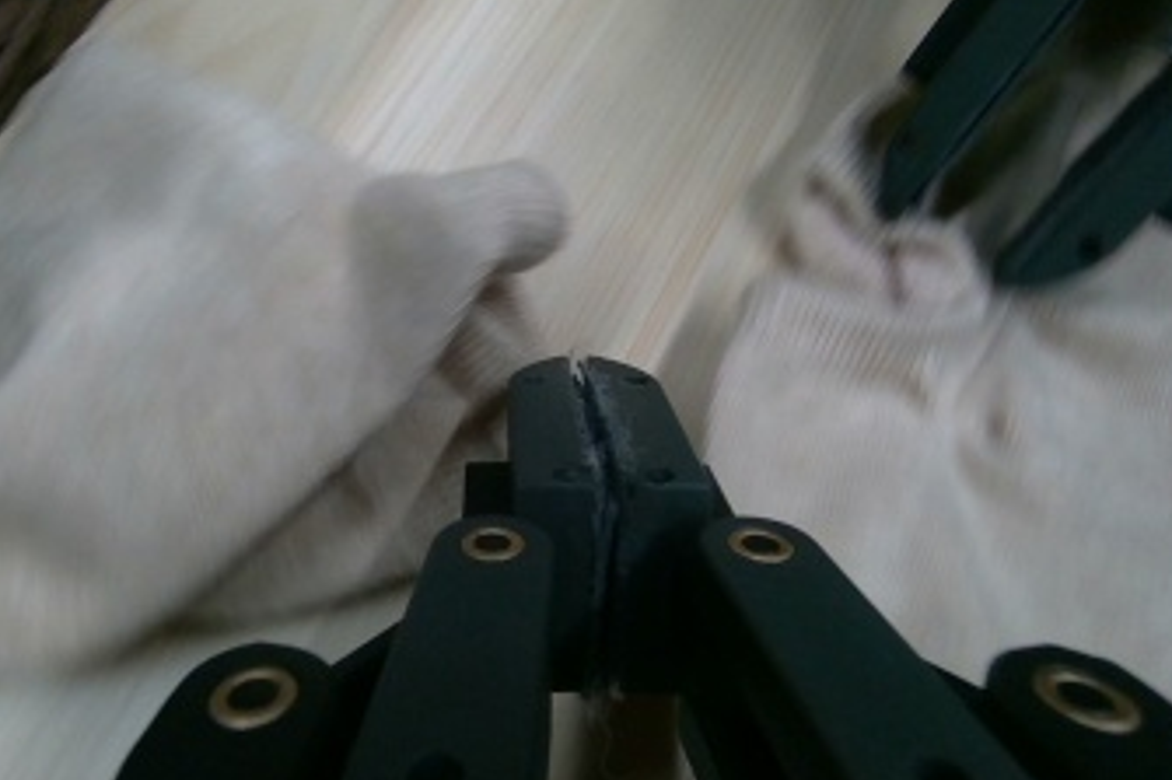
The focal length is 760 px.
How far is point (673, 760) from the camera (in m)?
0.085
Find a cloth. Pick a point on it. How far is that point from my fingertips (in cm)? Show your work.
Where the fingertips would meet: at (575, 425), depth ≈ 11.4 cm
Cloth: at (152, 383), depth ≈ 10.0 cm
Forward = object depth − fingertip depth = 10.0 − 11.4 = -1.4 cm
Right of the fingertips ≈ -5.7 cm
Down from the fingertips ≈ -0.6 cm
Distance = √(forward² + right² + down²) = √((-1.4)² + (-5.7)² + (-0.6)²) = 5.9 cm
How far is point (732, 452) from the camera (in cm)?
9.6
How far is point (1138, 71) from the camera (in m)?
0.133
